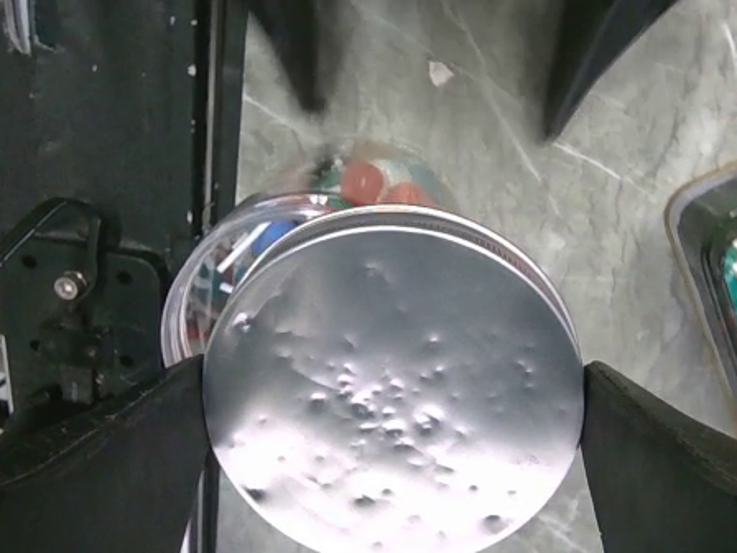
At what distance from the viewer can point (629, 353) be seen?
0.892ft

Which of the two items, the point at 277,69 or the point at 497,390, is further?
the point at 277,69

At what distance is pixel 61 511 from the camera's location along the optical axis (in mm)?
89

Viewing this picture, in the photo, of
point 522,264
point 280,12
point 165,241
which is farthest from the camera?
point 165,241

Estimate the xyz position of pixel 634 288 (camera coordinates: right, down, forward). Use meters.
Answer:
(0.110, 0.005, 0.261)

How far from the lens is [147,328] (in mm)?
287

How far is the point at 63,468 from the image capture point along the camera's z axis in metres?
0.089

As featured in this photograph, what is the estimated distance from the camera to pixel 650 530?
96 mm

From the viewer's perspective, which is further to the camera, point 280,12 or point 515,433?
point 280,12

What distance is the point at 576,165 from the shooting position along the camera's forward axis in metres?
0.245

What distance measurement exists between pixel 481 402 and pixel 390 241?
0.040 m

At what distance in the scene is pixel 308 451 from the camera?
0.460 ft

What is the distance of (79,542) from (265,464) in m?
0.053

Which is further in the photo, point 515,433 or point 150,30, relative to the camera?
point 150,30

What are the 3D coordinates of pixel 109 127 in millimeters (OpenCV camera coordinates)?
(-101, -58, 260)

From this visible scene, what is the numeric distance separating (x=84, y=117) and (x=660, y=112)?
8.66 inches

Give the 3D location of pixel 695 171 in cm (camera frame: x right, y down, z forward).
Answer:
(12.6, -4.0, 24.1)

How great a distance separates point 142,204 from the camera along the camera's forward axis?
10.70 inches

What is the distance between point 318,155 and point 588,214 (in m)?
0.109

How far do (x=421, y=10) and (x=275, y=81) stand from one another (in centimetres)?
6.0

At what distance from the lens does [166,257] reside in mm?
279

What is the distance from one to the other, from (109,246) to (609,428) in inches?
8.90

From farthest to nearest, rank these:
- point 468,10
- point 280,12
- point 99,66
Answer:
point 99,66, point 468,10, point 280,12
